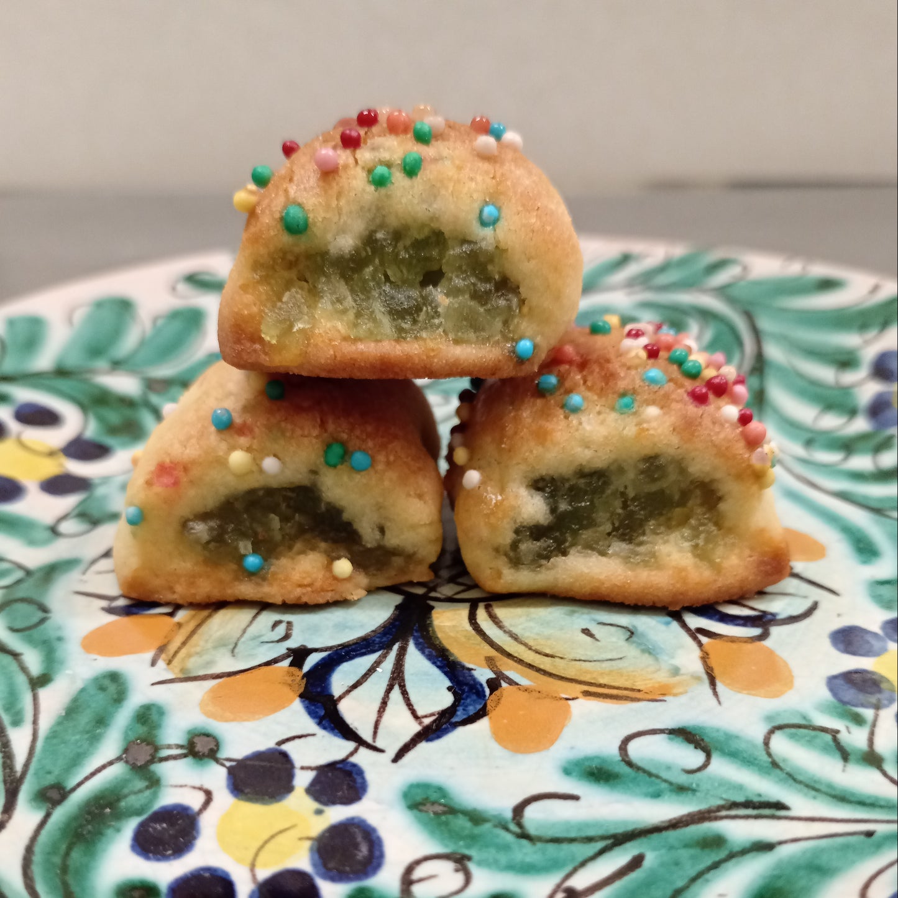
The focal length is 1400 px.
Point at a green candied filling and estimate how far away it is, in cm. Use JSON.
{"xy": [399, 290], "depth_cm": 16.3}
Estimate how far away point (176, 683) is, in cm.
16.5
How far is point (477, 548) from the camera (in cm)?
17.6
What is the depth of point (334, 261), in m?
0.16
